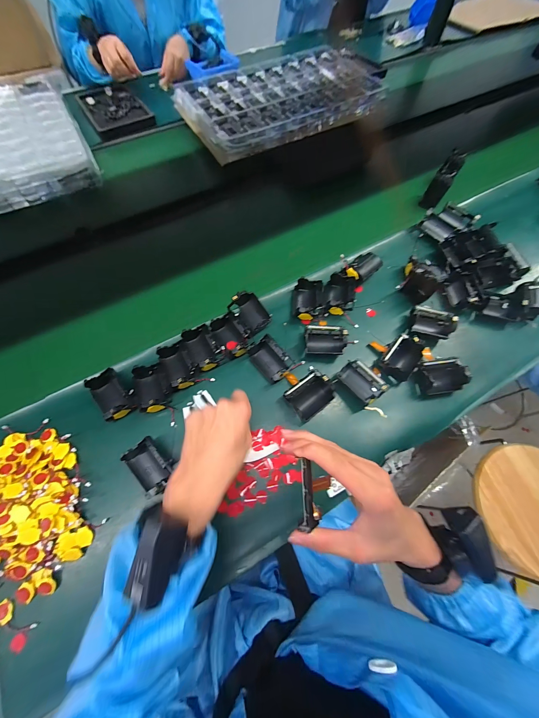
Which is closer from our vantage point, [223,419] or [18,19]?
[223,419]

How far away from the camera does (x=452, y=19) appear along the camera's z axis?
1011 millimetres

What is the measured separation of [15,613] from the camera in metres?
0.33

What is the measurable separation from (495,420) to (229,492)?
4.428ft

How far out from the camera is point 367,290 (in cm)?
54.4

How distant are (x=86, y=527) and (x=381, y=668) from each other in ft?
1.20

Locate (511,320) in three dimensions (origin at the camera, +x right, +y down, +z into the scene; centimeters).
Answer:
(44.6, -7.0, 50.1)

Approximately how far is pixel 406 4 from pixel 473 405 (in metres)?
1.66

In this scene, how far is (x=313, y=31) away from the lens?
1.03 metres

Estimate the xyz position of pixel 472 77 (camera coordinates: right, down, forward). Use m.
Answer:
(0.721, -0.999, 0.964)

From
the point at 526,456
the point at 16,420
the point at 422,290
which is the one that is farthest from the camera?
the point at 526,456

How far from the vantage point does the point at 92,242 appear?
0.58 metres

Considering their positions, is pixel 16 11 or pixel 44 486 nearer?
pixel 44 486

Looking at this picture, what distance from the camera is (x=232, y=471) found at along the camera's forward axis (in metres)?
0.30

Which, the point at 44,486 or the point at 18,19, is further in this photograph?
the point at 18,19

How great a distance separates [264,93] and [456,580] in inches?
40.90

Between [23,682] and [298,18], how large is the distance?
1.84 metres

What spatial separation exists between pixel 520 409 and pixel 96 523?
1.56 meters

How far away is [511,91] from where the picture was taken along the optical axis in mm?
914

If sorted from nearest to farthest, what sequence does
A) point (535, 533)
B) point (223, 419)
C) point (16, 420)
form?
point (223, 419), point (16, 420), point (535, 533)

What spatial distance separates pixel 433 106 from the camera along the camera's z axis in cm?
106.1

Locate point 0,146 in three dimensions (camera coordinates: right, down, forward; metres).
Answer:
(-0.599, -0.474, 0.607)

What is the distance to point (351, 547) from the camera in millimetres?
250
